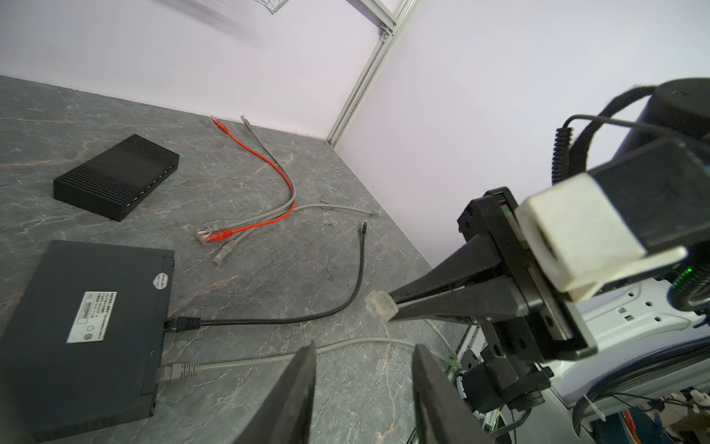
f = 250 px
Operator: What's the camera depth reading for the ribbed black box seen at (107, 185)? Roughly is fine.
Robot: Around 12 inches.
Operator: To pick up the ribbed black box seen at (107, 185), how wide is it across? Roughly is fine.
Robot: Around 3 inches.
